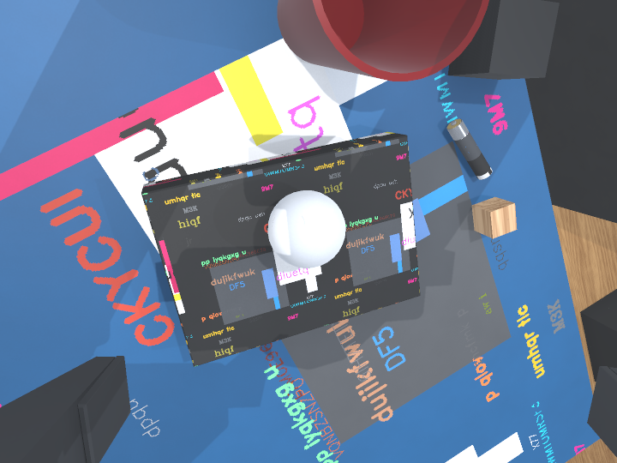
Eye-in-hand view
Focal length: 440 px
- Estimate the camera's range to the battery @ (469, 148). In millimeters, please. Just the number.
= 281
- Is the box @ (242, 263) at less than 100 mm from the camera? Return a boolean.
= false
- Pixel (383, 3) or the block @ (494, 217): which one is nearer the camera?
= pixel (383, 3)
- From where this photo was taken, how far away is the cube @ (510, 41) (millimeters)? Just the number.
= 236
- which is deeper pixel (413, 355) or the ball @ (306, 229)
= pixel (413, 355)
